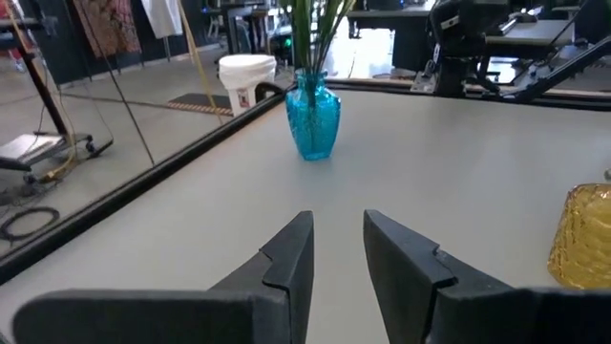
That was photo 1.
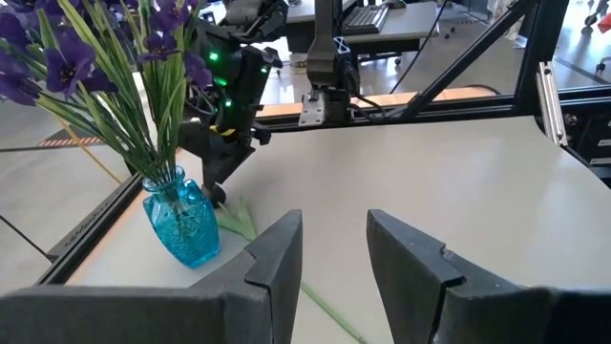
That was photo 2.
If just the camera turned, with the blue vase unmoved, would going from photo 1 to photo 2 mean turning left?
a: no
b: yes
a
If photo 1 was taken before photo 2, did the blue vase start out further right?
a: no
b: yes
b
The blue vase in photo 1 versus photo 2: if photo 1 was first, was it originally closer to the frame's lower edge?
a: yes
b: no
b
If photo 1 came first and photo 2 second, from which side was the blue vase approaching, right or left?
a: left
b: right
b
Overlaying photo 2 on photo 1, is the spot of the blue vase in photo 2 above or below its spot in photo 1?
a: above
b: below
b
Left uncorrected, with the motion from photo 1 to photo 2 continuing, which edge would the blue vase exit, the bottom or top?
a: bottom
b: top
a
